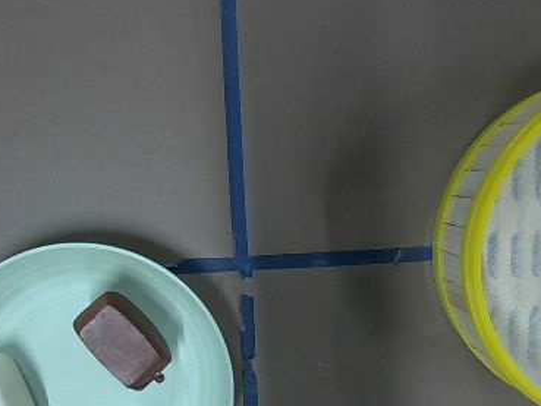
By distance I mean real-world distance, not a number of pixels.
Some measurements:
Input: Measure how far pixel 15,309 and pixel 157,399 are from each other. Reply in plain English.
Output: Going straight from pixel 15,309 to pixel 157,399 covers 0.114 meters.
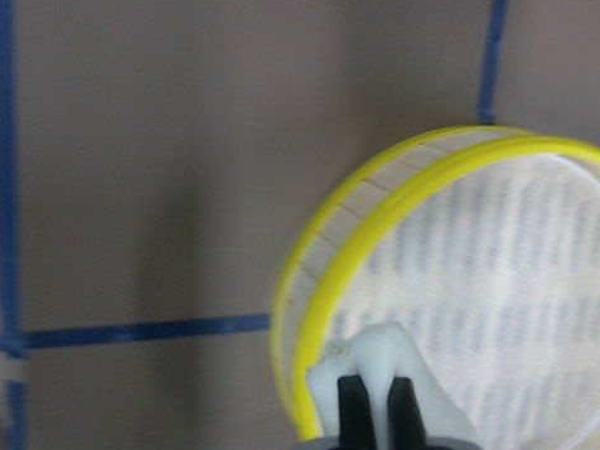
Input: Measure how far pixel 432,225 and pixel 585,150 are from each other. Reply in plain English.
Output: Going straight from pixel 432,225 to pixel 585,150 covers 0.085 meters.
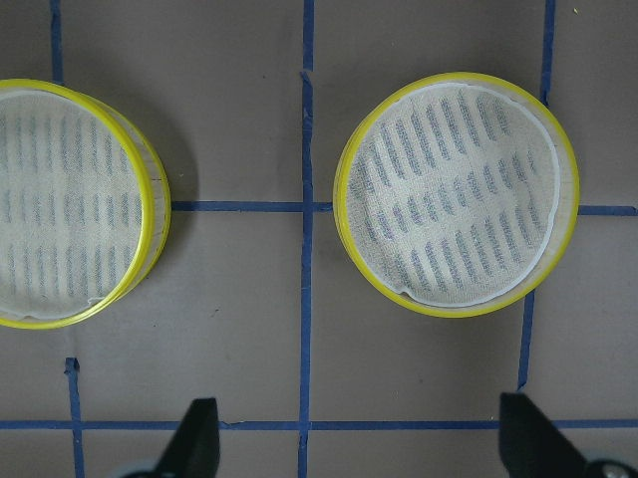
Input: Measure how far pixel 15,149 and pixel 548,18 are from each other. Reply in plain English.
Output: Going straight from pixel 15,149 to pixel 548,18 covers 0.525 meters.
